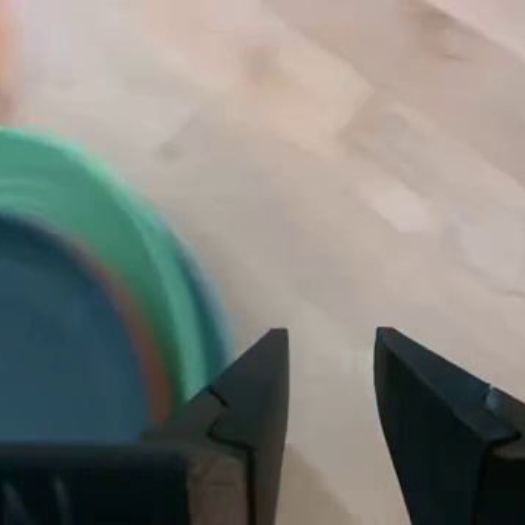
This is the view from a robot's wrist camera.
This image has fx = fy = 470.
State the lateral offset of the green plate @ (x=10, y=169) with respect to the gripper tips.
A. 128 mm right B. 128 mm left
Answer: B
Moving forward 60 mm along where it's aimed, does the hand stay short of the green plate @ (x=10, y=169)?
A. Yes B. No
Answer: A
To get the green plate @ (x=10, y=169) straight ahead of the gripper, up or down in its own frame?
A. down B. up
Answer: B
